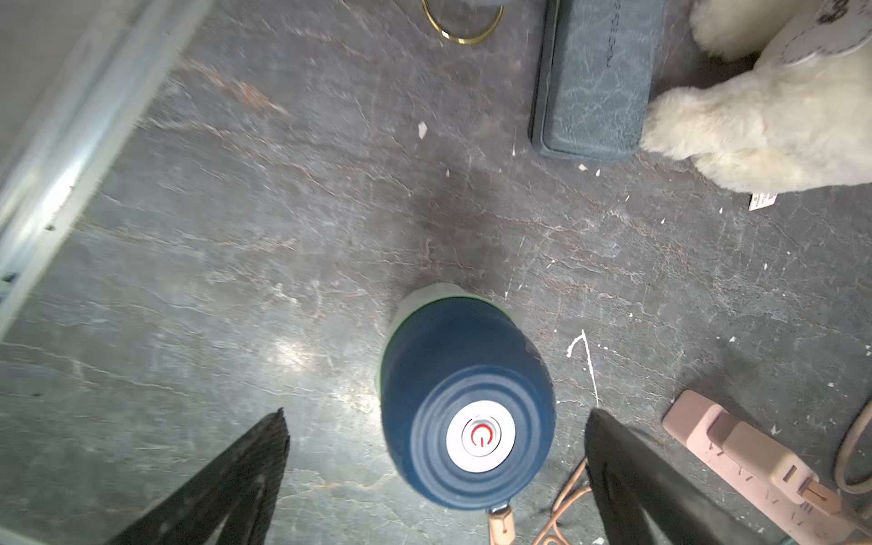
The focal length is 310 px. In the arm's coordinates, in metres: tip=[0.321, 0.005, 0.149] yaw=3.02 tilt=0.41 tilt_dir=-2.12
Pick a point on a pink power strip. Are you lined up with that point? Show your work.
Pink power strip: pixel (767, 473)
Spot straight below the gripper: (421, 383)
Gap right in the picture ≈ 0.252 m
Gap up in the picture ≈ -0.104 m
Picture right, in the arm's axes = (cos(yaw), sin(yaw)) = (cos(3.02), sin(3.02)) = (-0.993, 0.121)
Picture up, in the arm's axes = (-sin(yaw), cos(yaw)) = (-0.121, -0.993)
Move = gap right × picture right + gap up × picture up = 0.252 × (-0.993, 0.121) + (-0.104) × (-0.121, -0.993) = (-0.238, 0.134) m
Target = tip + move = (0.321, 0.005) + (-0.238, 0.134) = (0.083, 0.139) m
Distance to move = √((-0.238)² + 0.134²) = 0.273 m
Lined up (within 0.02 m)? 0.273 ≥ 0.02, so no
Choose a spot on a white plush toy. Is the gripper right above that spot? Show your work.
White plush toy: pixel (773, 131)
Spot straight below the gripper: (421, 383)
Gap right in the picture ≈ 0.229 m
Gap up in the picture ≈ 0.115 m
Picture right, in the arm's axes = (cos(yaw), sin(yaw)) = (cos(3.02), sin(3.02)) = (-0.993, 0.121)
Picture up, in the arm's axes = (-sin(yaw), cos(yaw)) = (-0.121, -0.993)
Move = gap right × picture right + gap up × picture up = 0.229 × (-0.993, 0.121) + 0.115 × (-0.121, -0.993) = (-0.241, -0.086) m
Target = tip + move = (0.321, 0.005) + (-0.241, -0.086) = (0.080, -0.081) m
Distance to move = √((-0.241)² + (-0.086)²) = 0.256 m
Lined up (within 0.02 m)? 0.256 ≥ 0.02, so no
